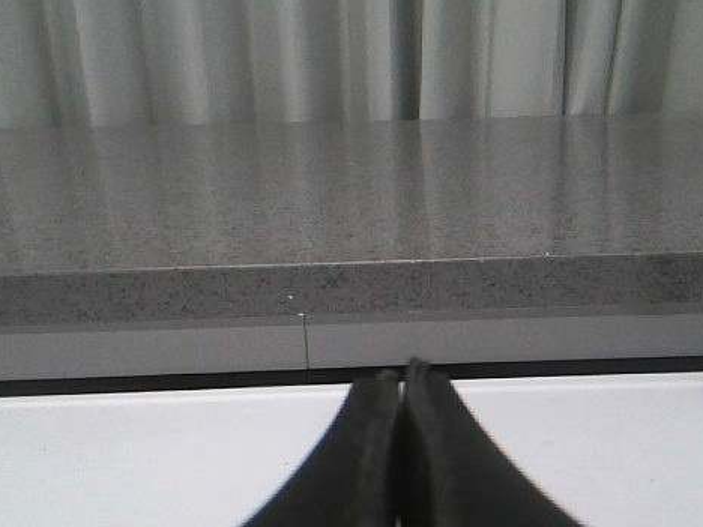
(1) Check whether the point at (547, 448) lies at a greater depth than the point at (598, 32). Return a boolean.
Solution: false
(2) Check whether the point at (221, 452) lies at a greater depth than the point at (597, 119). Return a boolean.
Solution: false
(3) Does the gap between the lens and the point at (368, 30) exceed 1.7 metres? Return a boolean.
Solution: false
(4) what is distance of the point at (392, 42) to the camera
(Unit: metres)
Solution: approx. 1.074 metres
(5) The point at (152, 105) — depth? (Unit: metres)
Solution: approx. 1.153 metres
(6) I want to know how far the point at (597, 119) is from the point at (368, 30). (Unit: metres)
Solution: approx. 0.357 metres
(7) Estimate the real-world distance between the point at (547, 448) and the point at (152, 105). (Unit: metres)
Solution: approx. 0.893 metres
